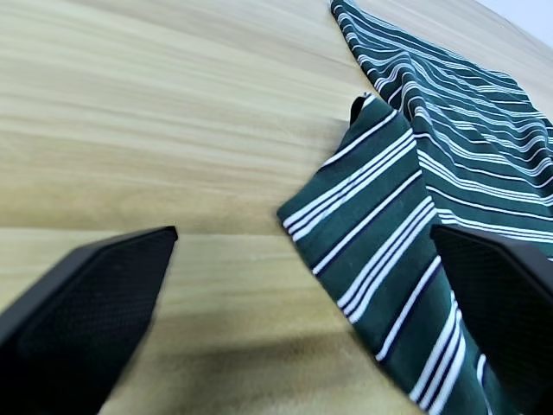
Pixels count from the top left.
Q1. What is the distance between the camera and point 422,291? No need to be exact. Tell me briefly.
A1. About 0.13 metres.

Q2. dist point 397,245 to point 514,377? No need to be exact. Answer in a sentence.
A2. It's about 0.09 metres.

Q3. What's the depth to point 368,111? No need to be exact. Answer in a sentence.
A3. It's roughly 0.18 metres from the lens.

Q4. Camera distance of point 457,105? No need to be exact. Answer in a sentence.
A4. Its depth is about 0.28 metres.

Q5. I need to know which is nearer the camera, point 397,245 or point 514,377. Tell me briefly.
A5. point 514,377

